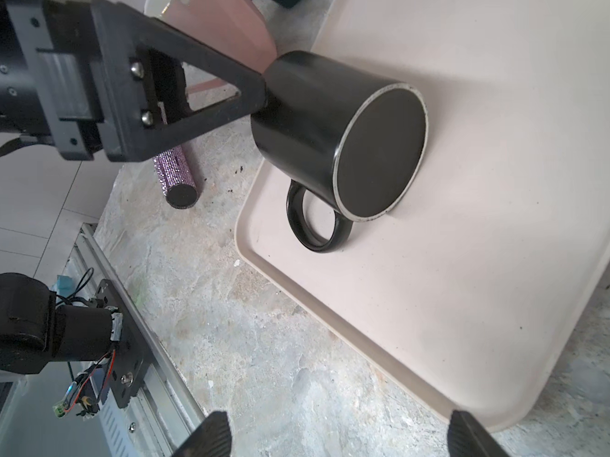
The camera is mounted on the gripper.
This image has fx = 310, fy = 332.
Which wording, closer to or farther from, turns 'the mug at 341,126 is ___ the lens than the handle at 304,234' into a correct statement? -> Closer to.
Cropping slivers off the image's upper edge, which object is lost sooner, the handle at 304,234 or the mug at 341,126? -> The mug.
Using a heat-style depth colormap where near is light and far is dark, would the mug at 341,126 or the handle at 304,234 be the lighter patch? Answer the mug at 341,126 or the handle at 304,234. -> The mug.
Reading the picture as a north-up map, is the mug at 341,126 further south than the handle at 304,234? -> No.
